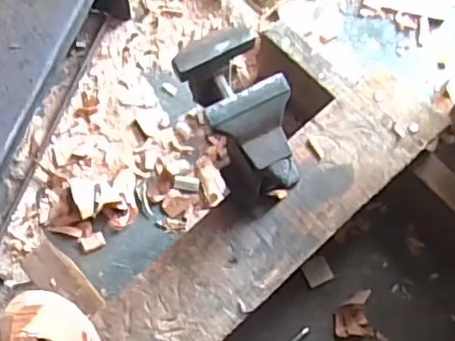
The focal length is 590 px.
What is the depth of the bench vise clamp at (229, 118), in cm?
43.5
